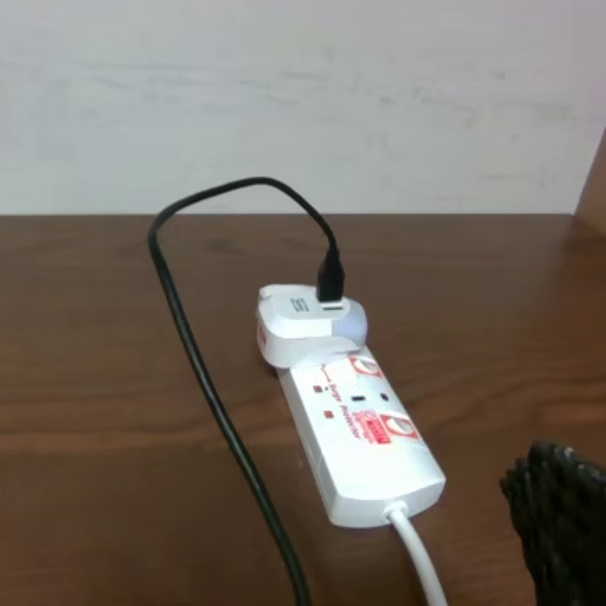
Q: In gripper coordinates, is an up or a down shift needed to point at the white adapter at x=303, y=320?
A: To aim directly at the white adapter at x=303, y=320, the end effector must shift, in its own frame, down.
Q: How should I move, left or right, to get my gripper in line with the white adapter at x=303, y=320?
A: To line up with the white adapter at x=303, y=320, the gripper must shift right.
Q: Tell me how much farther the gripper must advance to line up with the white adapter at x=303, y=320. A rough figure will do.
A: Only counting the approach direction, the white adapter at x=303, y=320 is forward of the fingertip plane by 0.24 meters.
